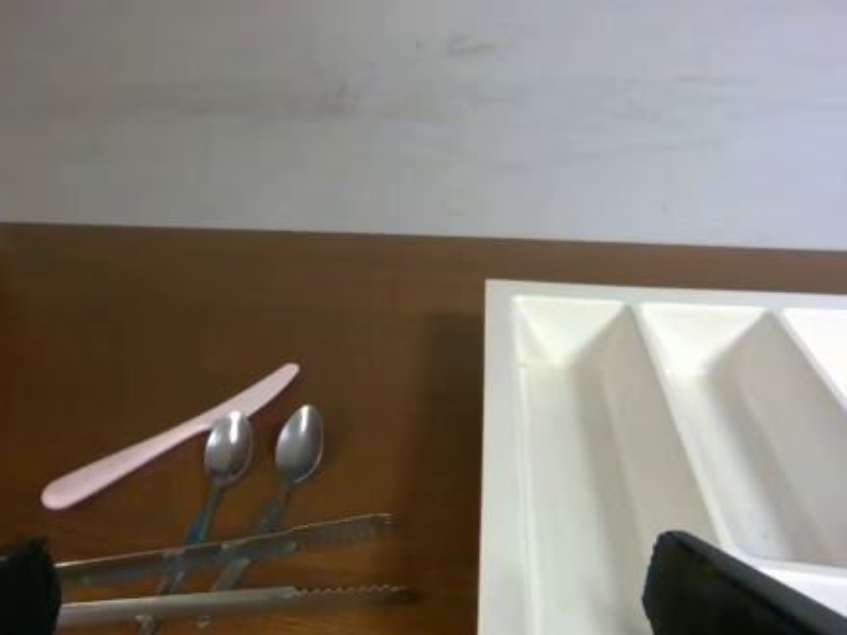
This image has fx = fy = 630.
(1) Which direction, left or right, aligns the end effector with the tray at (745, 420)?
Solution: Right!
(2) What distance is the knife at (74, 487) from the camera at, in centimeters?
Solution: Depth: 34.5 cm.
(3) Could you tell me how far to the left or right the knife at (74, 487) is from the fingers, in centimeters?
Solution: Best guess: 15.6 cm to the left.
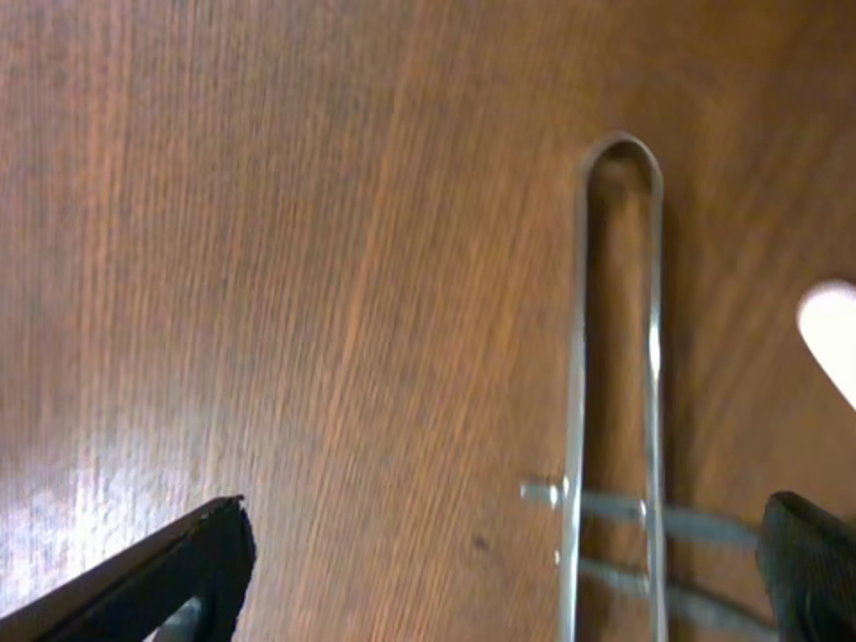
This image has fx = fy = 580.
(4) Which direction, left or right, aligns the end effector with the spoon at (839, 323)?
Solution: Right!
(5) What distance is the spoon at (839, 323) from the camera at, in centimeters?
Solution: Depth: 18.6 cm.
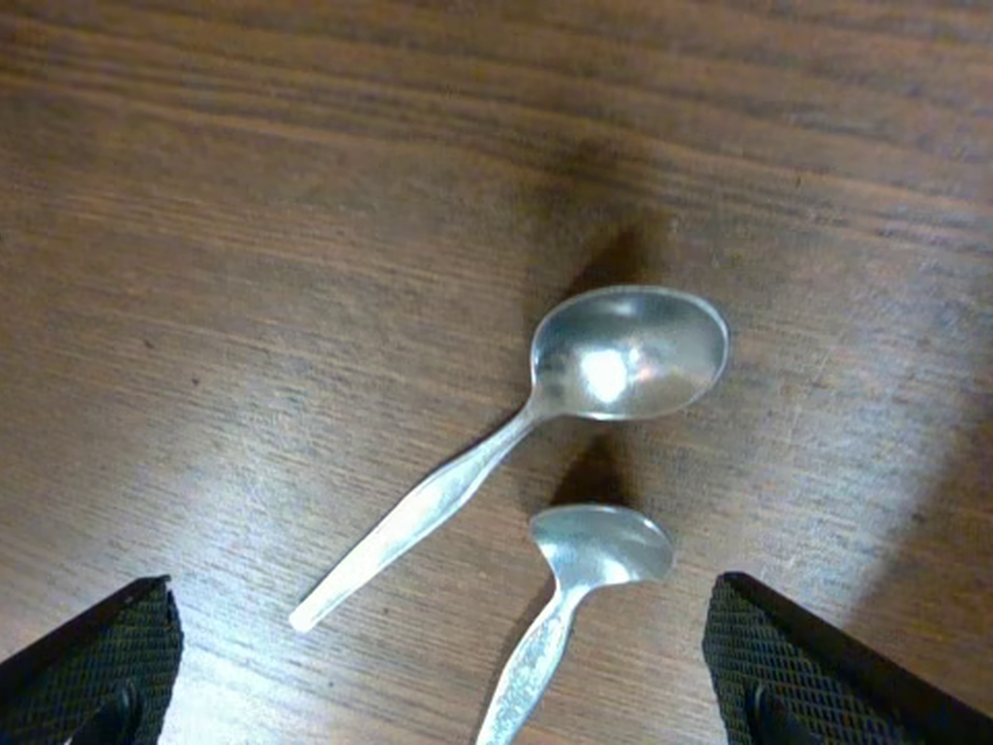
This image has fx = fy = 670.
(6) What distance is the spoon handle at (437, 497) from the camera at, in centimeters?
Solution: Depth: 15.2 cm.
